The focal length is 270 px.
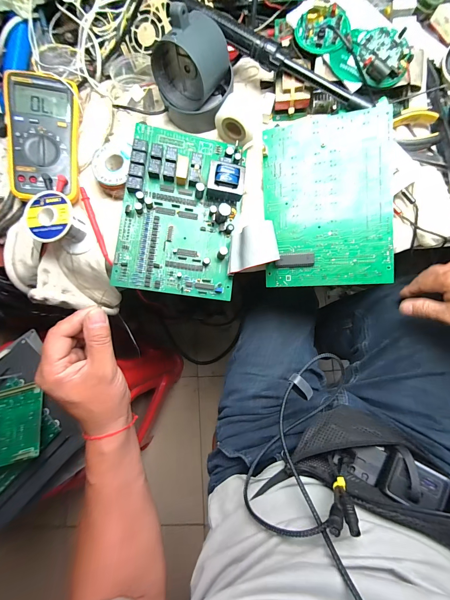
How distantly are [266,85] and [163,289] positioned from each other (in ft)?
1.175

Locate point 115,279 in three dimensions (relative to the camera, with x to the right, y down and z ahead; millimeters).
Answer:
(-142, -26, 355)

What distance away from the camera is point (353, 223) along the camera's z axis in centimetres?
35.2

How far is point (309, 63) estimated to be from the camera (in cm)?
37.4

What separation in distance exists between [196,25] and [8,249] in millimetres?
388

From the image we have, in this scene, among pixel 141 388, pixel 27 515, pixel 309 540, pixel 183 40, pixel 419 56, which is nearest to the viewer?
pixel 309 540

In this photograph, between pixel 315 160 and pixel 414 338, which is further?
pixel 414 338

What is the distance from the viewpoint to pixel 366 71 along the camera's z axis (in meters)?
0.353

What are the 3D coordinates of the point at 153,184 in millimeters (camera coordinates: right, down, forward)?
(-98, -158, 374)

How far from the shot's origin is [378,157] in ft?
1.113

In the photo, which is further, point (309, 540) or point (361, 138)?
point (361, 138)

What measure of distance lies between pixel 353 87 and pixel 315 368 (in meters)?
0.426

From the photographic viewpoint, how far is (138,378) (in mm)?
866

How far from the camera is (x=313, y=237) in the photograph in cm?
36.8

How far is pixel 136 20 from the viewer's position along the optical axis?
15.49 inches

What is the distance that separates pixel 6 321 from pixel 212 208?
635mm

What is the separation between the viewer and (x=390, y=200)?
337 millimetres

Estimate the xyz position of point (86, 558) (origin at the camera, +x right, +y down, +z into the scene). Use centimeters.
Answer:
(-14.1, 26.4, 27.7)

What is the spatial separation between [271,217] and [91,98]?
33.5 centimetres

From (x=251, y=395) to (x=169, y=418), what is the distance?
0.657 meters

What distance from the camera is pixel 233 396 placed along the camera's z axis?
46.0cm

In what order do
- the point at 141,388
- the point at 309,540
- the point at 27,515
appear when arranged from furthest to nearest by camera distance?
the point at 27,515, the point at 141,388, the point at 309,540
